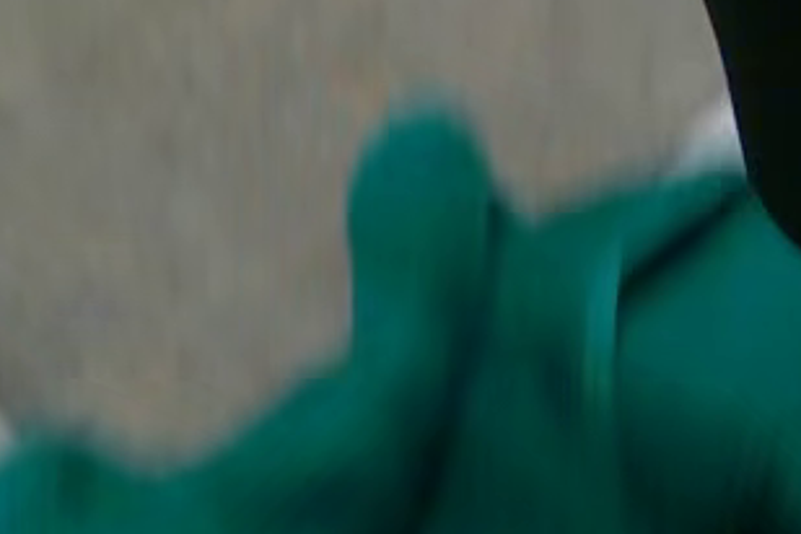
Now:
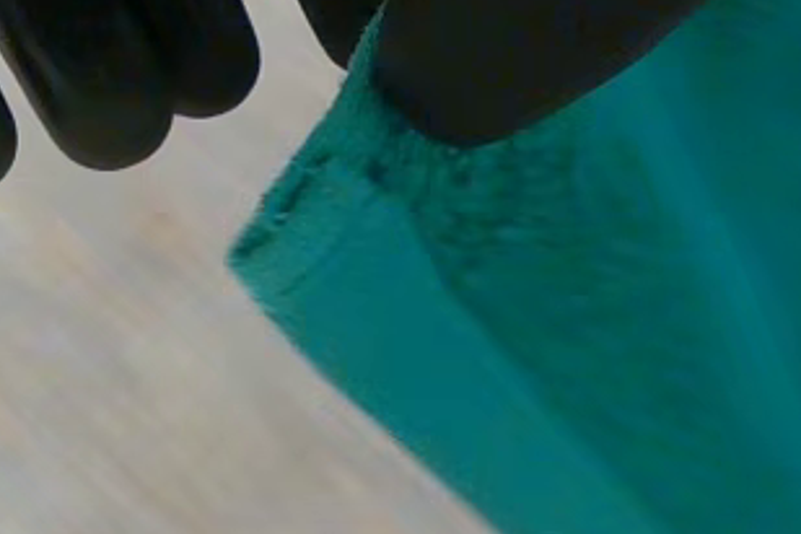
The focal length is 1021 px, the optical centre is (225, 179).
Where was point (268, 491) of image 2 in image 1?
out of view
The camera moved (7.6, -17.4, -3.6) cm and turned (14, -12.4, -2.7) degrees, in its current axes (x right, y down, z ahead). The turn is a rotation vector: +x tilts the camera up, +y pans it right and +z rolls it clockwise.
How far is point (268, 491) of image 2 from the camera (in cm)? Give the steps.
Match in image 1: out of view, so can't triangulate
Estimated depth: about 57.0 cm
